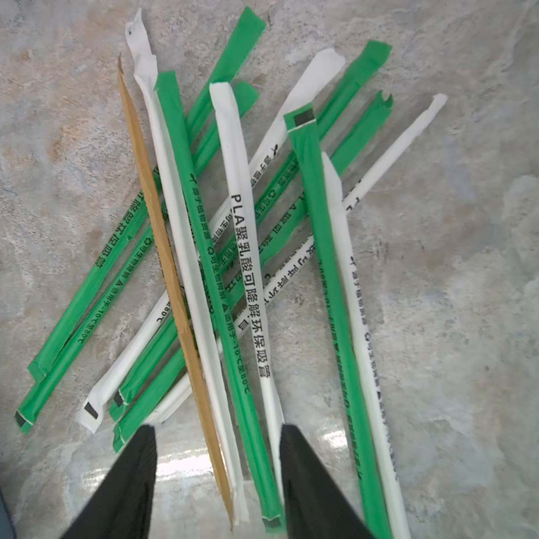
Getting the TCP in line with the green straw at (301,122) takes 3.7 centimetres right and 8.2 centimetres up.
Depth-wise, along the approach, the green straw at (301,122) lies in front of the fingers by 10.5 centimetres.
